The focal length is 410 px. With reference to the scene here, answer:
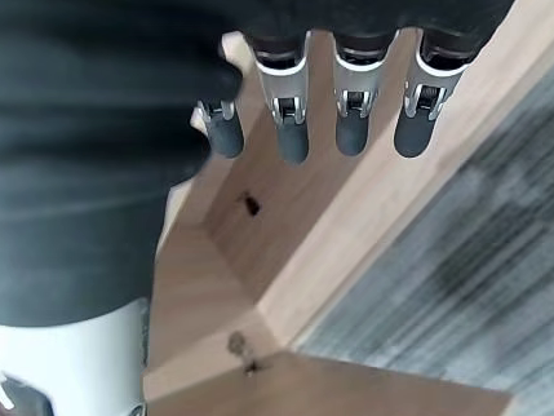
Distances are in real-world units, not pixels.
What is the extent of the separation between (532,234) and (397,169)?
0.673 feet

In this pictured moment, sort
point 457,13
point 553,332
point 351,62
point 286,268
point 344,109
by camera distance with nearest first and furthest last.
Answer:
1. point 457,13
2. point 351,62
3. point 344,109
4. point 553,332
5. point 286,268

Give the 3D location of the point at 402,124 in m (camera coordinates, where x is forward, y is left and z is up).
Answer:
(0.172, -0.052, 0.034)

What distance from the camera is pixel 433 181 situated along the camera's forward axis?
0.611 meters

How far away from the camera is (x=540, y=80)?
22.02 inches

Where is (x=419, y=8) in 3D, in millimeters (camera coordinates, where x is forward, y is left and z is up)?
(77, -26, 36)

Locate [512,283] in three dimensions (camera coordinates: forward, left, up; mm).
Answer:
(576, -336, -109)

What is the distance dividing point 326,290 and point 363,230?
0.132 meters

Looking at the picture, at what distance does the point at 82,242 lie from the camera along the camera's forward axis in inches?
1.86

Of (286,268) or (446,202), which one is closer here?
(446,202)

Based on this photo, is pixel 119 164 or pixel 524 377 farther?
pixel 524 377

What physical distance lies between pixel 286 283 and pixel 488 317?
344 mm

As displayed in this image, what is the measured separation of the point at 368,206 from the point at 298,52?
0.557m

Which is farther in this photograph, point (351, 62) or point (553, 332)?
point (553, 332)

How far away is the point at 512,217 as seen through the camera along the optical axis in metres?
0.579

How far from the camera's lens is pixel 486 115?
21.94 inches

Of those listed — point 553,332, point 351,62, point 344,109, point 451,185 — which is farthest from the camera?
point 451,185

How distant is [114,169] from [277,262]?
0.738 m

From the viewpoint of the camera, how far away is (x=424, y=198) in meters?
0.632

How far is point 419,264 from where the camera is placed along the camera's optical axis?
662 millimetres

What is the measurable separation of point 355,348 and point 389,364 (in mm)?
67

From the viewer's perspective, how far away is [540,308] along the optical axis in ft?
1.815

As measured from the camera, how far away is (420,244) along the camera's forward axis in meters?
0.661
